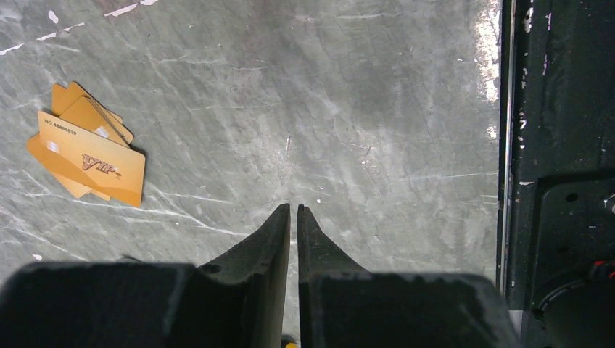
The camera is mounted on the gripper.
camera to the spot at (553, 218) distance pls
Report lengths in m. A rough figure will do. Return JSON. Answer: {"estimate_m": 0.19}
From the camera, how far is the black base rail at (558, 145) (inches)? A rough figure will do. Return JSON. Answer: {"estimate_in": 7}
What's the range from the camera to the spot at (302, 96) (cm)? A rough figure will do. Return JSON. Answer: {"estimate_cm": 19}
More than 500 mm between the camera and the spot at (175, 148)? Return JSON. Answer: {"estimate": false}
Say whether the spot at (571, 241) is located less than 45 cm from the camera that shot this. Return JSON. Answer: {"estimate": true}
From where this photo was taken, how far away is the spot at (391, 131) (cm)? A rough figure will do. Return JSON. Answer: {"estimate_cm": 19}
